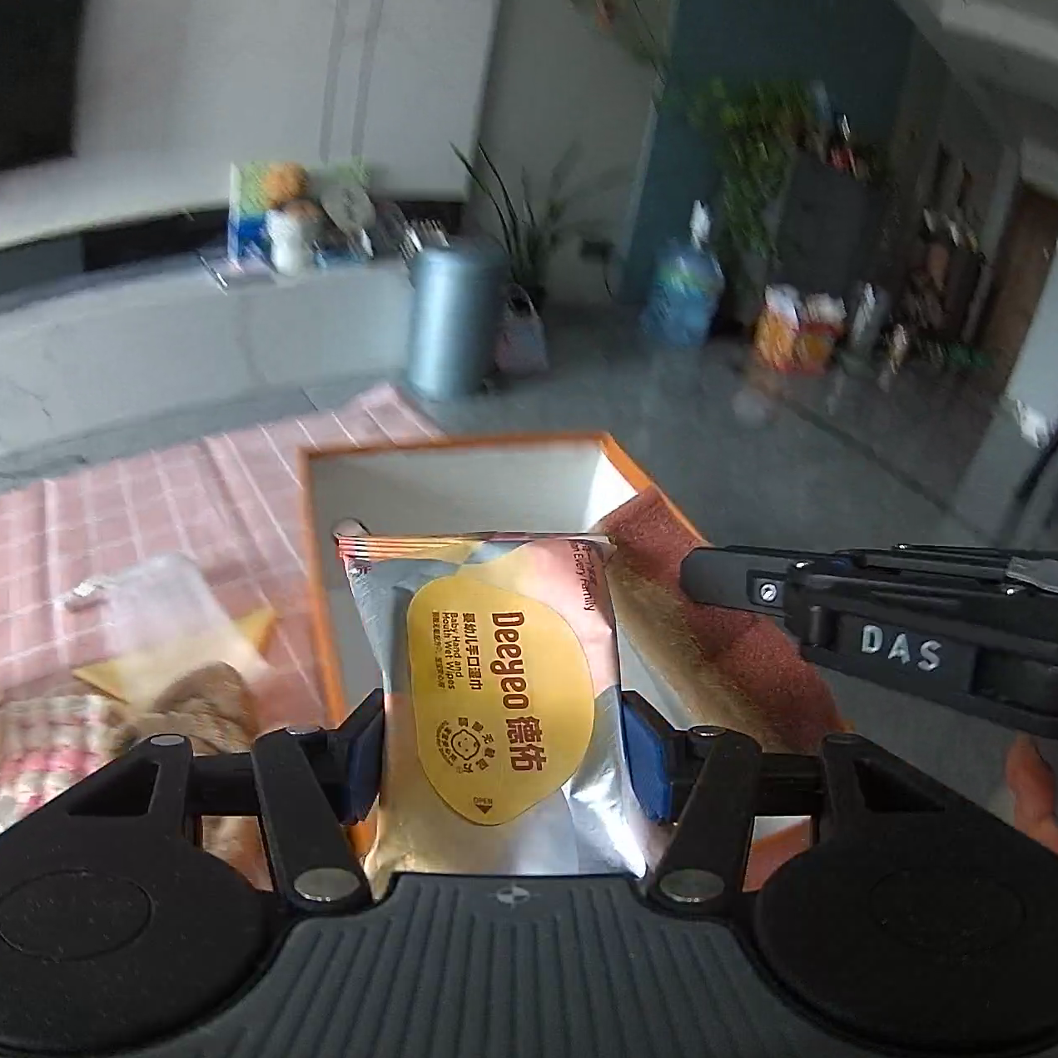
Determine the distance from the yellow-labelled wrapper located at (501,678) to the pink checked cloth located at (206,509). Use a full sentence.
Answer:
distance from the yellow-labelled wrapper located at (501,678) to the pink checked cloth located at (206,509) is roughly 415 mm
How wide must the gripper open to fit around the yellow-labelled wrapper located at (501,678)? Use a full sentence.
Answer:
The estimated width of the yellow-labelled wrapper located at (501,678) is 40 mm.
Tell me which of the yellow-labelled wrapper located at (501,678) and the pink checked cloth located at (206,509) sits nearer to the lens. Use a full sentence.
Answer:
Between the yellow-labelled wrapper located at (501,678) and the pink checked cloth located at (206,509), the lens is nearest to the yellow-labelled wrapper.
